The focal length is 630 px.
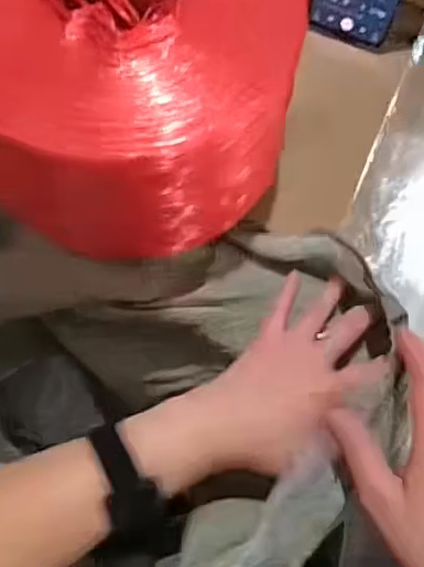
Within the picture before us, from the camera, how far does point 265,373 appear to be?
16.40 inches

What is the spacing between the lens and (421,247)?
19.10 inches

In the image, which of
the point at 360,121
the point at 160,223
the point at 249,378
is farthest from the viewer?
the point at 360,121

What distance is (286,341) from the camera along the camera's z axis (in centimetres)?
43.7

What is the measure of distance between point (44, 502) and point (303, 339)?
20.1 centimetres

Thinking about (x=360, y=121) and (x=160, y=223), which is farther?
(x=360, y=121)

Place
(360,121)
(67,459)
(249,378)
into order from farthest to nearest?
(360,121) → (249,378) → (67,459)

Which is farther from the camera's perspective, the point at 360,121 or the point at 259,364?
the point at 360,121

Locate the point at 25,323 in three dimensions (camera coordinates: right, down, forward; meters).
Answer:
(-0.220, 0.049, 0.741)

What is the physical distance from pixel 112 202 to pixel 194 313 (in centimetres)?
10.5

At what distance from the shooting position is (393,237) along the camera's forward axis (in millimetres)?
492

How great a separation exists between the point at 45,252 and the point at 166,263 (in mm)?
97

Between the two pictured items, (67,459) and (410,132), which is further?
(410,132)

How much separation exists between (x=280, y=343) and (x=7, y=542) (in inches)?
8.37

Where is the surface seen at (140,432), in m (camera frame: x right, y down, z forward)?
(-0.045, 0.094, 0.386)

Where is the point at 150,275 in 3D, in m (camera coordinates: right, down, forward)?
(-0.047, -0.005, 0.475)

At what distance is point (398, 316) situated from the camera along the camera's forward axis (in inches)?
16.28

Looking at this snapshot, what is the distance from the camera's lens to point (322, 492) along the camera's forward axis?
1.236 ft

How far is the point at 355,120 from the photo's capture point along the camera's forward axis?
1.878 feet

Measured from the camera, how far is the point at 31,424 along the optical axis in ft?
2.438

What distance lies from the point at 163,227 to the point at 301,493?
0.733ft

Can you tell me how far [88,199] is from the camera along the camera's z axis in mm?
476

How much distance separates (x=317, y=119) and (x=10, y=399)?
18.65 inches
